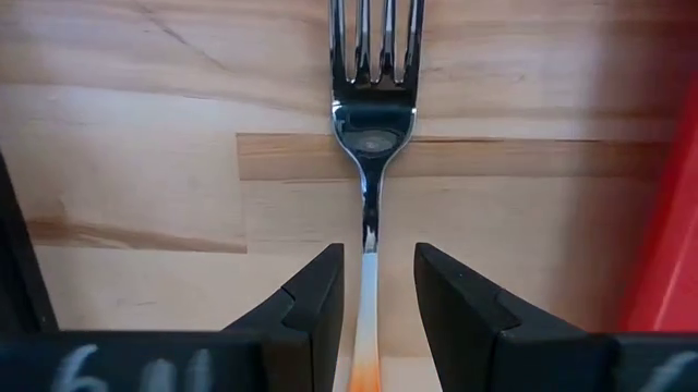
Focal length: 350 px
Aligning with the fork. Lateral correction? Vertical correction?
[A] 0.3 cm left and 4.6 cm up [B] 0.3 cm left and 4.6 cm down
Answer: A
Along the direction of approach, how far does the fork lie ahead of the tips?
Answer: 1.4 cm.
